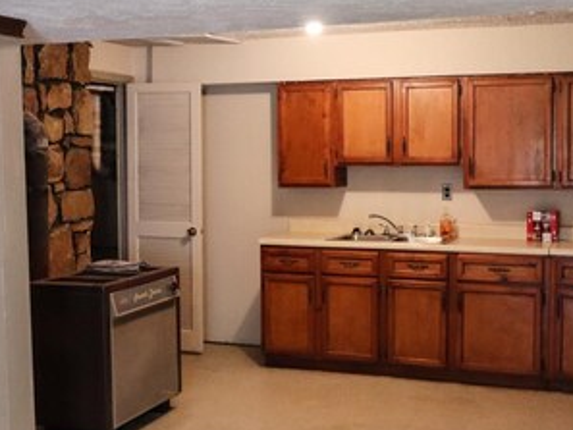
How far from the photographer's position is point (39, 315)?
4.34 m

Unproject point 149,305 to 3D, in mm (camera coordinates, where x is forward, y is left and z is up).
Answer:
(4605, 760, -501)

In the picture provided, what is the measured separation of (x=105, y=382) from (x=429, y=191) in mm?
2804

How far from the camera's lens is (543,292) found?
523 cm

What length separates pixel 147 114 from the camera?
6.09 meters

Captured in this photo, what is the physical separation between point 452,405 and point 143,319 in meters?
1.89

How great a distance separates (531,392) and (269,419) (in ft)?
5.55

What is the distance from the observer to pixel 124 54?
6.06 meters

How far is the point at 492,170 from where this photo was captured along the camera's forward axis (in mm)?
5550

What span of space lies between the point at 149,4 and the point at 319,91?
10.6 feet

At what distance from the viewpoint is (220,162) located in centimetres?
645

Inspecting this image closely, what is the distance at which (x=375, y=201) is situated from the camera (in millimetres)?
6143

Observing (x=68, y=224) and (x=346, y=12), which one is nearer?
(x=346, y=12)

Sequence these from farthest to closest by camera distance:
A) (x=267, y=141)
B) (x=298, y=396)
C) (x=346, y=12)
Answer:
(x=267, y=141)
(x=298, y=396)
(x=346, y=12)

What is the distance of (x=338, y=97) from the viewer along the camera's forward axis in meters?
5.83

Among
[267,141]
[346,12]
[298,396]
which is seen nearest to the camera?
[346,12]

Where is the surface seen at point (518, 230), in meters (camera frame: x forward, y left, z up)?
(5.83, -1.57, -0.10)

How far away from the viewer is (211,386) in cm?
538

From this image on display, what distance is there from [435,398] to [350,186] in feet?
5.65

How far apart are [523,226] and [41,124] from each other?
326cm

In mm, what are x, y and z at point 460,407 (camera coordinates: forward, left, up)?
(4976, -1002, -1120)

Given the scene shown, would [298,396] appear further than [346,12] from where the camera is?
Yes
